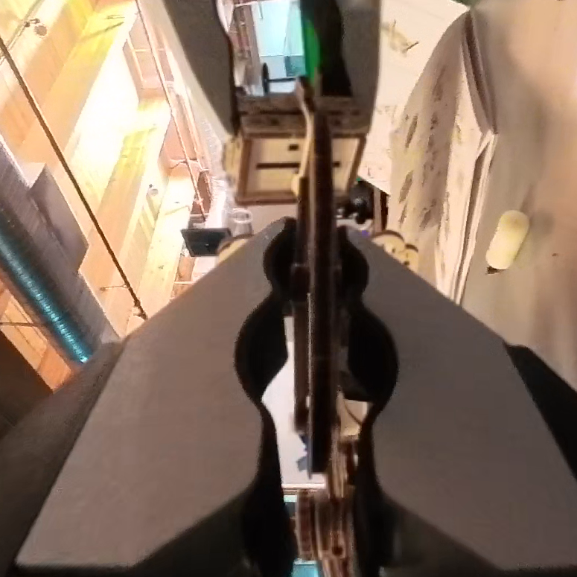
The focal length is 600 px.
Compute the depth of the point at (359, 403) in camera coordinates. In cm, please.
13.6 centimeters

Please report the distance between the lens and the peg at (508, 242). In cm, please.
19.7 centimeters

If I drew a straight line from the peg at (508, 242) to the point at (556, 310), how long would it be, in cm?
4.0 centimeters

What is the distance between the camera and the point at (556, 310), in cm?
16.4 centimeters

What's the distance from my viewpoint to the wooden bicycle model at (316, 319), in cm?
11.5 centimeters

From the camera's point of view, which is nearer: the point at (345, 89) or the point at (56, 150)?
The point at (345, 89)

